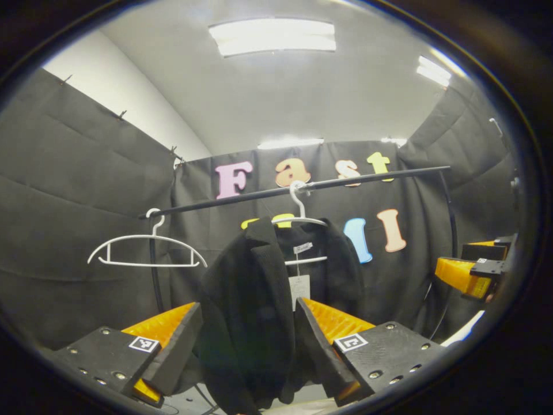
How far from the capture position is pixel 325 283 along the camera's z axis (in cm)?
42.1

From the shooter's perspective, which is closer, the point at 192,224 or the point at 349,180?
the point at 349,180

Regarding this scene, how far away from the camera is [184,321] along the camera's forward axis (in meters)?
0.101

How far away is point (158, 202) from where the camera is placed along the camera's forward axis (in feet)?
3.883

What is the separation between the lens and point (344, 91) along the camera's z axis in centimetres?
191.6

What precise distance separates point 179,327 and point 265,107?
284.8cm

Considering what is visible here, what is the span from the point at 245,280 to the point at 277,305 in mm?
83

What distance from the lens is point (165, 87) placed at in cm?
172.1

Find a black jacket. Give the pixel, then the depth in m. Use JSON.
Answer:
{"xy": [259, 300], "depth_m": 0.271}

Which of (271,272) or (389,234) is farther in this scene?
(389,234)

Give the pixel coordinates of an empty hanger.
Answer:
(146,251)

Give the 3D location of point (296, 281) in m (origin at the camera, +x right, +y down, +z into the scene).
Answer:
(0.054, 0.198, 0.405)

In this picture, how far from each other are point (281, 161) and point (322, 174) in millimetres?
348

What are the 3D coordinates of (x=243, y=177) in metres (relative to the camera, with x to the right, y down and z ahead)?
(-0.252, -0.267, 1.392)

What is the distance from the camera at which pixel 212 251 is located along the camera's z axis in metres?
1.155

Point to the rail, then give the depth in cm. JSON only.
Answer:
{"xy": [292, 189], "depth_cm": 44.9}

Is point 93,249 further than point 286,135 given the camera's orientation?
No

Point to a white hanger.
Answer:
[302,222]

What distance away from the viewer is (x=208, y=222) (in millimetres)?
1248

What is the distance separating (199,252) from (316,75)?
2.579 metres

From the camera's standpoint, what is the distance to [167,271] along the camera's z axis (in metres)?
0.992
